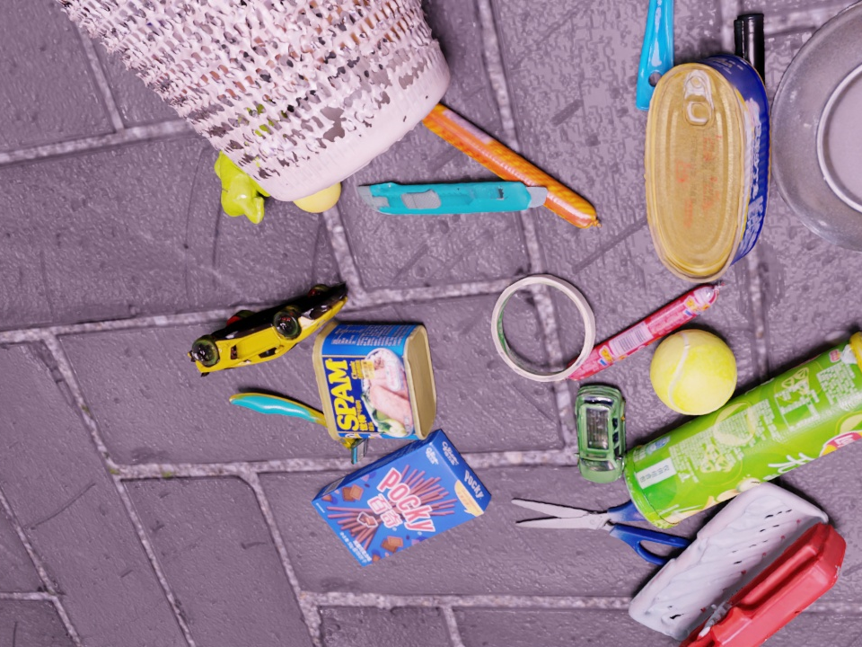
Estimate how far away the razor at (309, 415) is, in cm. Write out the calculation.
Edge pixels: (231, 395), (360, 459)
Real size across the view: about 13.3 cm
Apparent size = sqrt((360 - 231)^2 + (459 - 395)^2) = 144 px
Focal length: about 820 px
Depth = focal length * real size / apparent size = 820 * 13.3 / 144 = 75.7 cm
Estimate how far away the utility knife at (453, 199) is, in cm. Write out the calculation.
Edge pixels: (362, 199), (546, 197)
Real size across the view: about 14.1 cm
Apparent size = sqrt((546 - 362)^2 + (199 - 197)^2) = 184 px
Depth = focal length * real size / apparent size = 820 * 14.1 / 184 = 62.8 cm
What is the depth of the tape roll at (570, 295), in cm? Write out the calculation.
Edge pixels: (544, 274), (544, 382)
Real size across the view: about 8.7 cm
Apparent size = 382 - 274 = 108 px
Depth = focal length * real size / apparent size = 820 * 8.7 / 108 = 66.1 cm
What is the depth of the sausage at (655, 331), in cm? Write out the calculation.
Edge pixels: (568, 377), (722, 286)
Real size across the view: about 14.1 cm
Apparent size = sqrt((722 - 568)^2 + (377 - 286)^2) = 179 px
Depth = focal length * real size / apparent size = 820 * 14.1 / 179 = 64.6 cm
